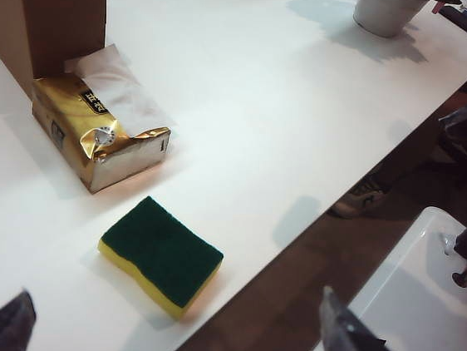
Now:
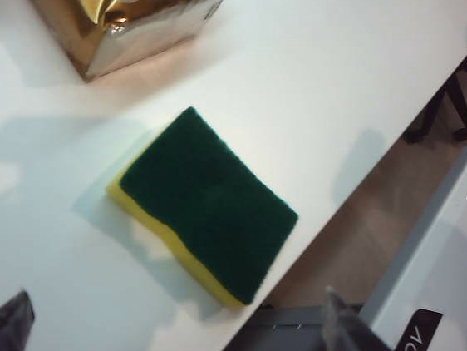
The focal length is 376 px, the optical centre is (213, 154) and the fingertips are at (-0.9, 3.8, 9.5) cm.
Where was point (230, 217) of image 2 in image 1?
[172, 256]
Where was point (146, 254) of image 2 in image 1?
[123, 287]
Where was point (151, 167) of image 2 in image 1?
[121, 229]
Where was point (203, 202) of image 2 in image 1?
[155, 249]
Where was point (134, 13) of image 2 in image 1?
[110, 151]
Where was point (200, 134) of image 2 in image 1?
[154, 210]
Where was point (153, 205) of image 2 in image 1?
[121, 249]
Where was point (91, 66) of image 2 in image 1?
[92, 183]
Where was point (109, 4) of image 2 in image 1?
[96, 148]
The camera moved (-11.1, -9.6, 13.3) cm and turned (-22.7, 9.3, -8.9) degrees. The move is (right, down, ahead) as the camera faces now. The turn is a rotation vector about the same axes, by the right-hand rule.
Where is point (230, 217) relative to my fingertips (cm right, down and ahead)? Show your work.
Same point in image 1: (172, 256)
Lens distortion: small
Without the rotation = (172, 256) rotated by (22.7, -9.3, 8.9) degrees = (106, 93)
Shift in x = 106 - 230 = -124 px
Pixels from centre = 106 - 213 = -107 px
Depth = (focal length · move right - pixels from centre · move ahead) / shift = (376 · (-11.1) - (-107) · 13.3) / (-124) = (-4173.6 - (-1423.1)) / (-124) = -2750.5 / (-124) = 22.2 cm
Right of the camera = (x - centre x) · depth / focal length = (230 - 213) · 22.2 / 376 = 1.0 cm
Down from the camera = (y - centre y) · depth / focal length = (217 - 154) · 22.2 / 376 = 3.7 cm
Offset = (right, down, depth) - fingertips = (1.0, 3.7, 22.2) - (-0.9, 3.8, 9.5) = (1.9, -0.1, 12.7) cm
Between the fingers? no
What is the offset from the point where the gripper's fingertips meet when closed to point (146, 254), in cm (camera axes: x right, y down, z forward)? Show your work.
Same point in image 1: (123, 287)
Lens distortion: small
Without the rotation = (123, 287) rotated by (22.7, -9.3, 8.9) degrees = (53, 116)
Shift in y = 116 - 254 = -138 px
Pixels from centre = 116 - 154 = -38 px
Depth = (focal length · move down - pixels from centre · move ahead) / shift = (376 · (-9.6) - (-38) · 13.3) / (-138) = (-3609.6 - (-505.4)) / (-138) = -3104.2 / (-138) = 22.5 cm
Right of the camera = (x - centre x) · depth / focal length = (146 - 213) · 22.5 / 376 = -4.0 cm
Down from the camera = (y - centre y) · depth / focal length = (254 - 154) · 22.5 / 376 = 6.0 cm
Offset = (right, down, depth) - fingertips = (-4.0, 6.0, 22.5) - (-0.9, 3.8, 9.5) = (-3.1, 2.2, 13.0) cm
Between the fingers? no
